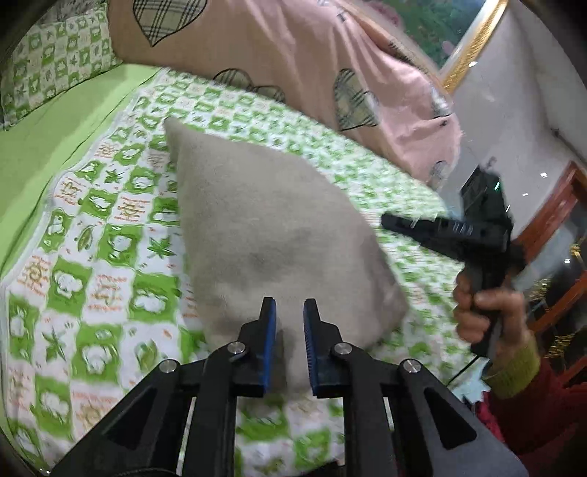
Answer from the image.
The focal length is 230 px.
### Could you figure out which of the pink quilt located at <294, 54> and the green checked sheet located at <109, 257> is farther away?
The pink quilt is the farther one.

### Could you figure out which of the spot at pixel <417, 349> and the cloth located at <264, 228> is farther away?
The spot at pixel <417, 349> is the farther one.

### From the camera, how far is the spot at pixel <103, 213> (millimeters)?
That's 164 mm.

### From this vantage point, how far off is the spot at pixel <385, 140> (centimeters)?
About 66.1 cm.

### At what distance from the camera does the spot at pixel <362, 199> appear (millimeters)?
About 482 mm from the camera.

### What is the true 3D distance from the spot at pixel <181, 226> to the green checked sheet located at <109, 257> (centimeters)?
About 7.2 cm apart.

